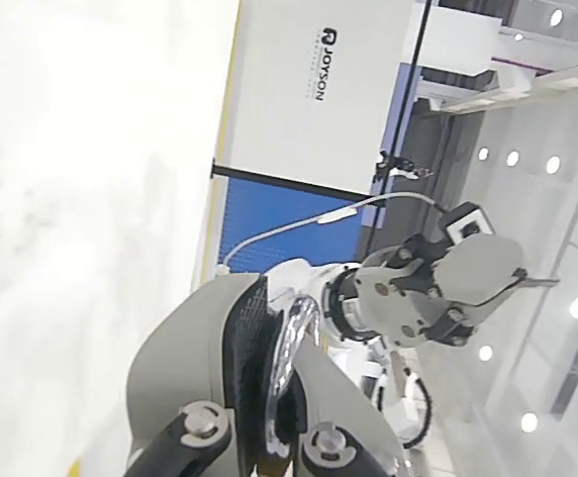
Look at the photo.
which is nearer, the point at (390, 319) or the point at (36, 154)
point at (36, 154)
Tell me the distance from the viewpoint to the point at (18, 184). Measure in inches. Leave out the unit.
9.8
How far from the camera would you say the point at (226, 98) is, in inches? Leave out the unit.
126.1
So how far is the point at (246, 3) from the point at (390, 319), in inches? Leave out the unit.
119.7
